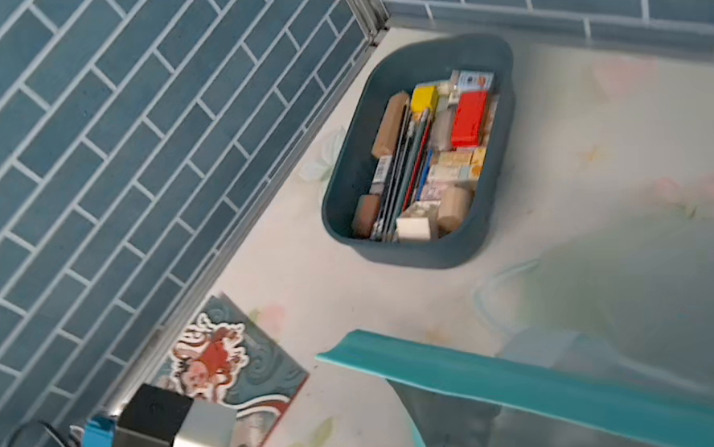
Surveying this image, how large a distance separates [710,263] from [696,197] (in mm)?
58

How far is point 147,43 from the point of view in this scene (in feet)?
1.95

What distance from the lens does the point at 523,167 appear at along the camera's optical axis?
572mm

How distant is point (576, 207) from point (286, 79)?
1.365ft

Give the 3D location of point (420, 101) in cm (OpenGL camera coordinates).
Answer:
(6.8, 12.9, -62.9)

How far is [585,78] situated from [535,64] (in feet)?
0.19

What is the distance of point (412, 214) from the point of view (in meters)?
0.54

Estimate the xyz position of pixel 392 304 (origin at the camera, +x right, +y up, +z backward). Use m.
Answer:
(0.032, -0.075, -0.552)

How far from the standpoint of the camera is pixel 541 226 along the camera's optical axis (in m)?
0.53

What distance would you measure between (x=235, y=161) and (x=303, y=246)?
177mm

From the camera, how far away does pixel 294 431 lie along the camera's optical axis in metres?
0.53

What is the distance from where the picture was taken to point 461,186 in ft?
1.85

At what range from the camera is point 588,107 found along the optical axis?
1.887ft

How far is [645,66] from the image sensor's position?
574 millimetres

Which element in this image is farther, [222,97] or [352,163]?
[222,97]

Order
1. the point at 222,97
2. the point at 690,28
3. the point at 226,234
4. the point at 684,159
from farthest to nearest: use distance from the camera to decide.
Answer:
the point at 226,234, the point at 222,97, the point at 690,28, the point at 684,159

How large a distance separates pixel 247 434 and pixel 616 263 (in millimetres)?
371

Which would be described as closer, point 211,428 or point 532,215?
point 211,428

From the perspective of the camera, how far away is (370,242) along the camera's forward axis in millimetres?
527

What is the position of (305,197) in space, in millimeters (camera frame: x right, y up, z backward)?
(-69, 30, -682)

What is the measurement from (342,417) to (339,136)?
333 mm

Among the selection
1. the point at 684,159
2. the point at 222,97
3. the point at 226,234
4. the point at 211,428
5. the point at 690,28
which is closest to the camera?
the point at 211,428

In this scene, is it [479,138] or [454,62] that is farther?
[454,62]
